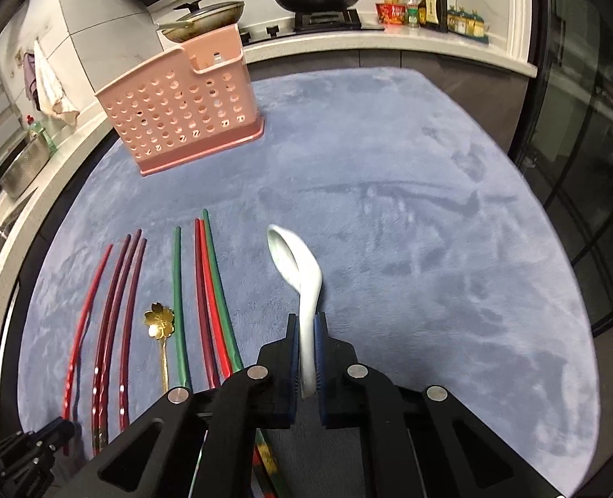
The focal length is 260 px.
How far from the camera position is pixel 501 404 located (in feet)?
0.330

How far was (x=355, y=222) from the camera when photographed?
0.195 metres

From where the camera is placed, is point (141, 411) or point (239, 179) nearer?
point (141, 411)

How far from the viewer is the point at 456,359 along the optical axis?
0.125 meters

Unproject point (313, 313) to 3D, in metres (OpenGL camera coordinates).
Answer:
(0.004, -0.034, -0.131)

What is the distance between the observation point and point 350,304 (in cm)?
15.9

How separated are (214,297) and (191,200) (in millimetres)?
123

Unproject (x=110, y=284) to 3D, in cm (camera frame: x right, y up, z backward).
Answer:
(-19.3, -3.3, -19.7)

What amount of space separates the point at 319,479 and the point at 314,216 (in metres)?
0.187

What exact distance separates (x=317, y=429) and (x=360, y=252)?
0.120m

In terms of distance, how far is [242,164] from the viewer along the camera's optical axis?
0.264 metres

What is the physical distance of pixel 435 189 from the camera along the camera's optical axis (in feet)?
0.669

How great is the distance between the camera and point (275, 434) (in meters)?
0.119

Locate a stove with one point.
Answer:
(326, 21)

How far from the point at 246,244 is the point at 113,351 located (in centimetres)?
15.5

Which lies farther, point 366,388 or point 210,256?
point 210,256

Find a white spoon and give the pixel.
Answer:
(301, 279)

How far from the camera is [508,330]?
0.413 ft

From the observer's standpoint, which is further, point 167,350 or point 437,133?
point 437,133
